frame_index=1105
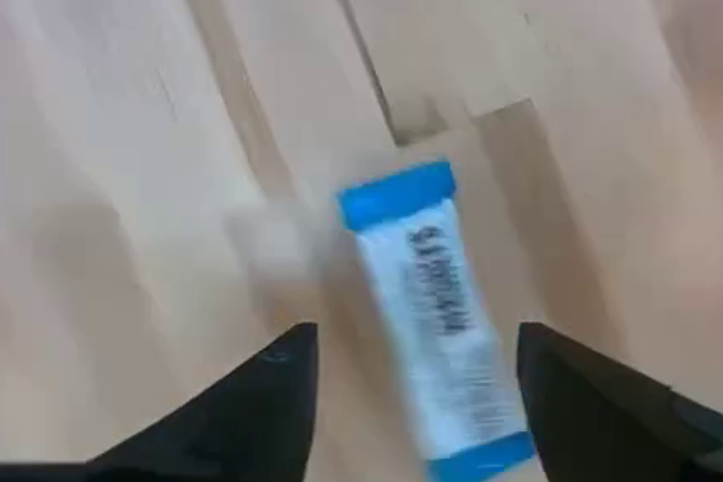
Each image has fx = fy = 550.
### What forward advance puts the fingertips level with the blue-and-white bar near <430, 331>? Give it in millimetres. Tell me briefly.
Roughly 41 millimeters.

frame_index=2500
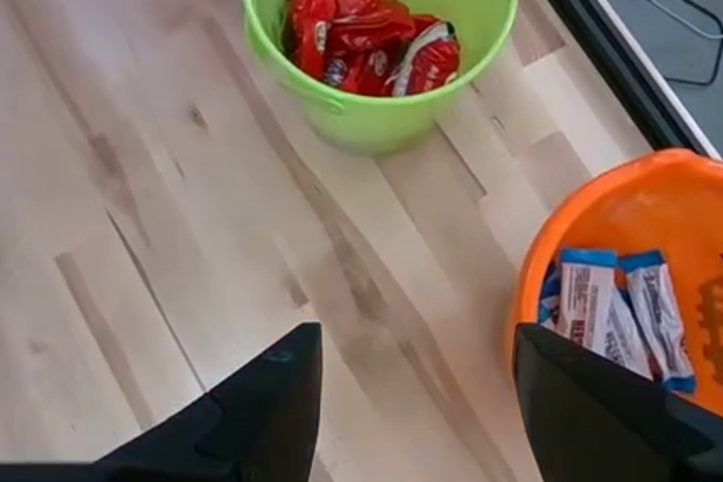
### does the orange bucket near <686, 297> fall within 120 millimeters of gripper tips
no

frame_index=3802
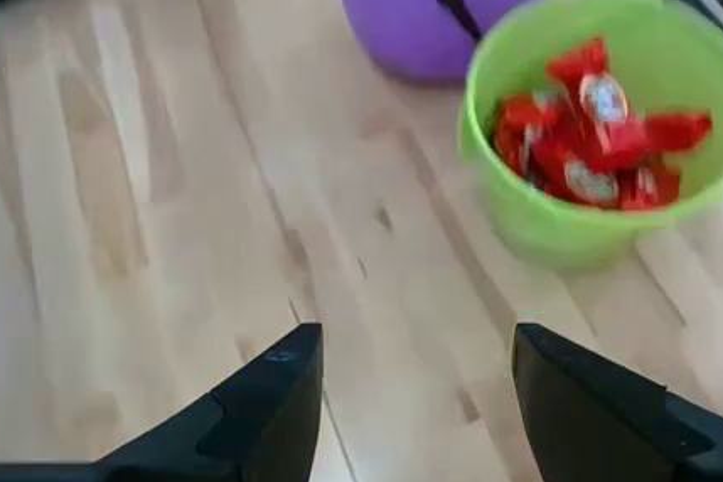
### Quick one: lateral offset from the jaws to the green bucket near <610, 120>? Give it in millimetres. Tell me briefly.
Close to 120 millimeters right.

